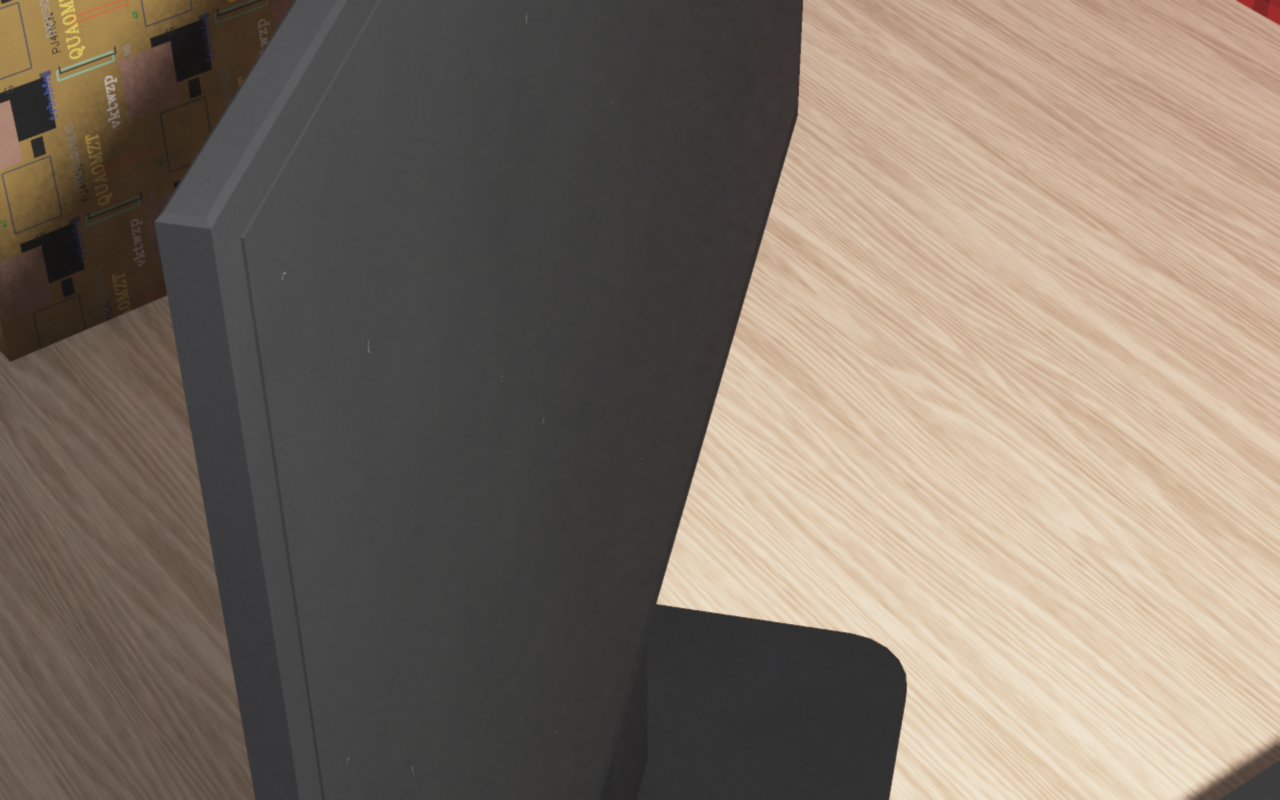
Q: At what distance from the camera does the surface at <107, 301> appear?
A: 107.3cm
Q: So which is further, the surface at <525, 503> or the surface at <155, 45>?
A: the surface at <155, 45>
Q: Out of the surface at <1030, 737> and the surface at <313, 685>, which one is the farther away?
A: the surface at <1030, 737>
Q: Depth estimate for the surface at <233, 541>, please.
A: 34.8cm
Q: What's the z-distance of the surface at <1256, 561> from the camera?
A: 95.5cm
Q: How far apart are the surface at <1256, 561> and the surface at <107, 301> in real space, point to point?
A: 52.9cm
